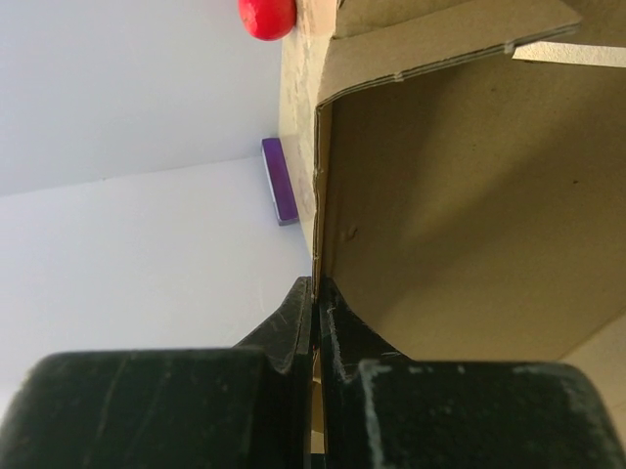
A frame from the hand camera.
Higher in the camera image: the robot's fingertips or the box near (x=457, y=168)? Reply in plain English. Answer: In the camera image, the box near (x=457, y=168) appears higher than the robot's fingertips.
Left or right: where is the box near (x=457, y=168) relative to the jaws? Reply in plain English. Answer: Looks like right.
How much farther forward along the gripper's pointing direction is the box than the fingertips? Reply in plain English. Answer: 35 mm in the pointing direction.
